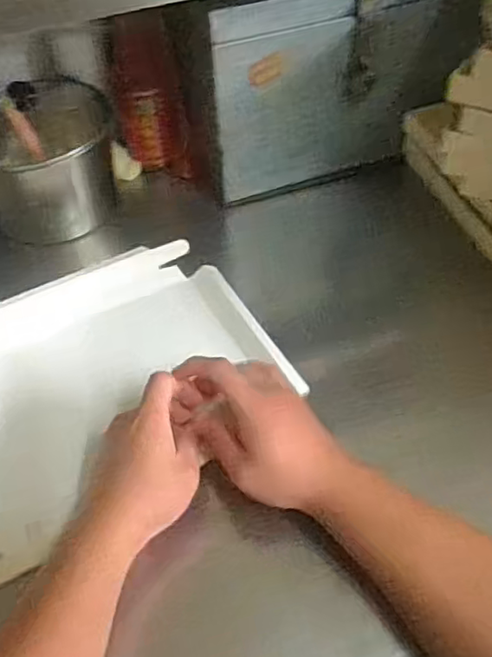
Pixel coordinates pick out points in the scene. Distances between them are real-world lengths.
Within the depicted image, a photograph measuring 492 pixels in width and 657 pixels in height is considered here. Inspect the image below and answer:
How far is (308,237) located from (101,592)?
0.755 m

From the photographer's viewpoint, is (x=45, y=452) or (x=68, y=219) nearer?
(x=45, y=452)

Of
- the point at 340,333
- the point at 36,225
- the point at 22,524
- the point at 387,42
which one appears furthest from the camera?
the point at 340,333

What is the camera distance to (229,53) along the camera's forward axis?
2.053 ft

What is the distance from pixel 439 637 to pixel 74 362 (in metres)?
0.389

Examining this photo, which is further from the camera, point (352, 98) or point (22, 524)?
point (352, 98)

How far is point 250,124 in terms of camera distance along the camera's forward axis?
0.701 m

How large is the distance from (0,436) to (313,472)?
0.941ft

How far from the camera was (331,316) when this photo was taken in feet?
3.518

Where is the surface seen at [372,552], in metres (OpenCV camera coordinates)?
(0.090, 0.161, 0.444)

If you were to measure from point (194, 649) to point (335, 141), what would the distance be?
585mm

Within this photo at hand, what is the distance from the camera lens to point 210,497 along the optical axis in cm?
56.9

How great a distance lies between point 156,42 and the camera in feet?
2.385

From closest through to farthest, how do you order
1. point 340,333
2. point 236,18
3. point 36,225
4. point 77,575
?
1. point 77,575
2. point 236,18
3. point 36,225
4. point 340,333

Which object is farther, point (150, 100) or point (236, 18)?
point (150, 100)

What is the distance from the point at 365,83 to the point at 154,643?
2.055 feet

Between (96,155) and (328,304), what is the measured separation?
507 mm

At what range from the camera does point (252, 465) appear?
46.7 cm

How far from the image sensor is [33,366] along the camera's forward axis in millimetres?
579

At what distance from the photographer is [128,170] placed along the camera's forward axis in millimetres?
795

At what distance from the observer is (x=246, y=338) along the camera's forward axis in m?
0.614

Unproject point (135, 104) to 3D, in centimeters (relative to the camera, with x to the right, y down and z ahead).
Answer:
(-14.2, -28.8, 75.7)

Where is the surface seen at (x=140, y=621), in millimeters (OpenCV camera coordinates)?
(-94, 259, 537)
